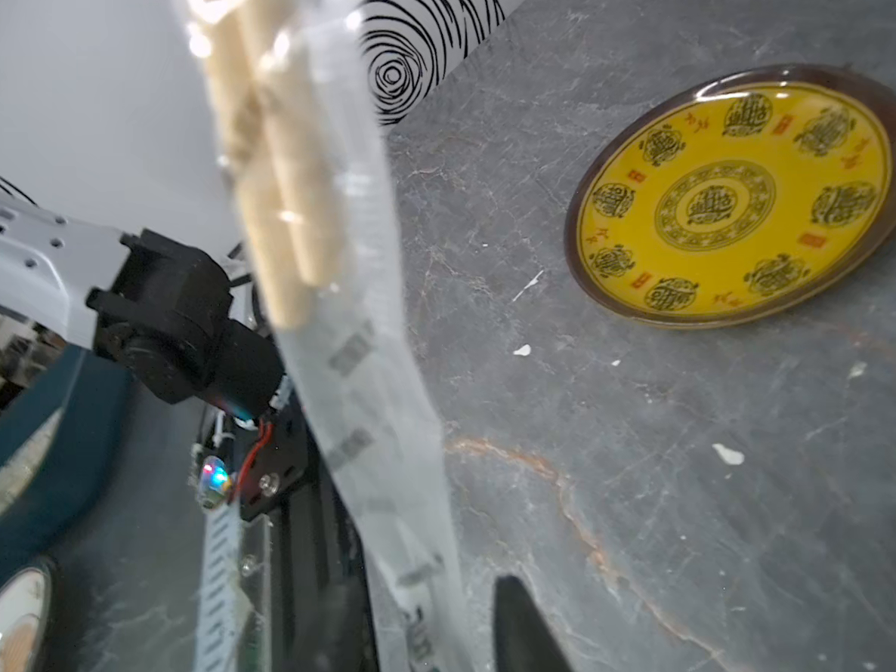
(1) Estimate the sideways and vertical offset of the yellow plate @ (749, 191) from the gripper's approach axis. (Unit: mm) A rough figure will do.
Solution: right: 160, up: 26
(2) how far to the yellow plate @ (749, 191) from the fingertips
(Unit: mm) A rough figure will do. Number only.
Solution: 250
